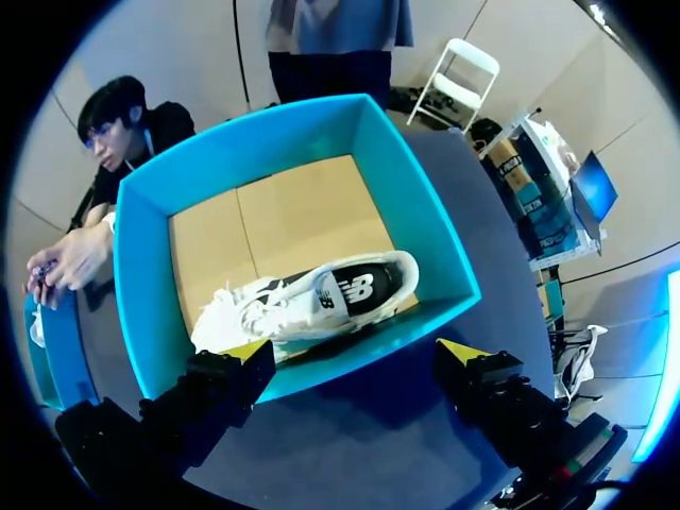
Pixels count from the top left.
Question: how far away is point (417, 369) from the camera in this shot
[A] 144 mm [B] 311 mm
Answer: B

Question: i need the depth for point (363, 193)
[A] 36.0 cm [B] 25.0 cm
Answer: A

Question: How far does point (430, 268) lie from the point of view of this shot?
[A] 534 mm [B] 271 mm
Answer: B

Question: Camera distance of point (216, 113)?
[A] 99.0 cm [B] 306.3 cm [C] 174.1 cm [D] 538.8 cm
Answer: A

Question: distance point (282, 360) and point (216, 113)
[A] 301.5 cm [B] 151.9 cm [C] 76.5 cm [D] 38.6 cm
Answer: B

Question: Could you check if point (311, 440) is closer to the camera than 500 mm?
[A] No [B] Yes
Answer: B

